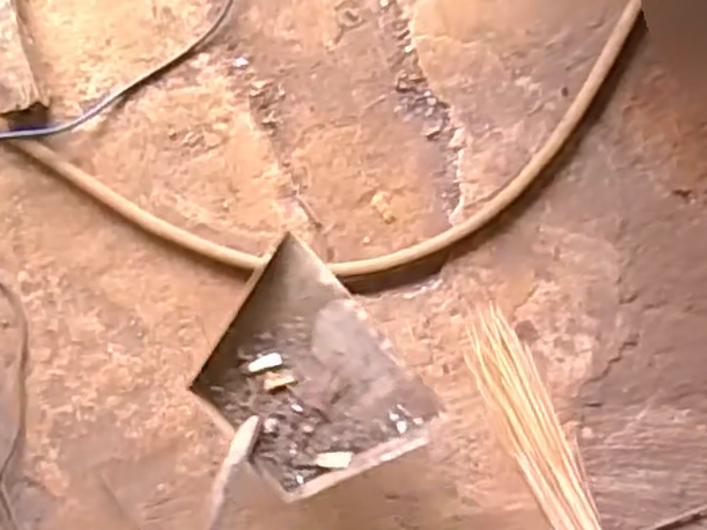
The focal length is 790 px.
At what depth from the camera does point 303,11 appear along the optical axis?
0.934m

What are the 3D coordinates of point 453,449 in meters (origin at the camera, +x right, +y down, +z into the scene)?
(0.115, 0.222, 0.976)

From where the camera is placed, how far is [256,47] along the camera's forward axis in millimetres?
928

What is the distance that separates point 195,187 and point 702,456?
2.249 feet

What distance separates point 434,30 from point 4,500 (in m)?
0.756

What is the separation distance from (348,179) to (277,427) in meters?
0.312

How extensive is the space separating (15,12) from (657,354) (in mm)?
850

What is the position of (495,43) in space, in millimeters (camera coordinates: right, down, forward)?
(161, -259, 958)

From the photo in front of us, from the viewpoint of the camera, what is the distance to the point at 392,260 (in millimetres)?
949

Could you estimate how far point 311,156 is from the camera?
3.108 ft

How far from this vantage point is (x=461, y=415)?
0.977 meters

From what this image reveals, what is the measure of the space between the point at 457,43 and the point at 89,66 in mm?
432

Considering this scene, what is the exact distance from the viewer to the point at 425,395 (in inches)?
33.02

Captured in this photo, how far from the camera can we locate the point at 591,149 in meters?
0.974

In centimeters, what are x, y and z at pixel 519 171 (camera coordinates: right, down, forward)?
(18.9, -11.0, 96.1)

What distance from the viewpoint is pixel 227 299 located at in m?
0.943

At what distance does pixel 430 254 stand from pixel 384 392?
0.663 feet

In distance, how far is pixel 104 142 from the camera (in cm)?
91.3
